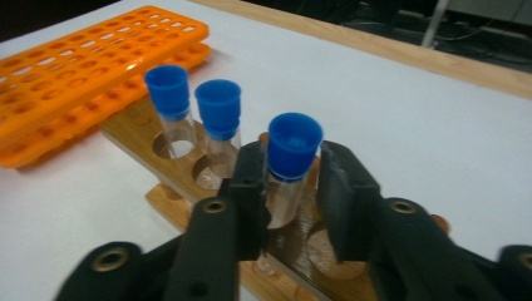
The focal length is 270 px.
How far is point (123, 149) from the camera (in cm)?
14.2
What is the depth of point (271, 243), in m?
0.09
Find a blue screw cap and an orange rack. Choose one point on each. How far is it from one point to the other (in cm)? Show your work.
Blue screw cap: at (167, 78), depth ≈ 11.0 cm
Orange rack: at (70, 80), depth ≈ 25.1 cm
Difference across the image ≈ 14.5 cm
Depth difference = 25.1 − 11.0 = 14.1 cm
Total distance = √(difference across the image² + depth difference²) = √(14.5² + 14.1²) = 20.2 cm
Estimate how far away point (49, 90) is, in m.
0.24
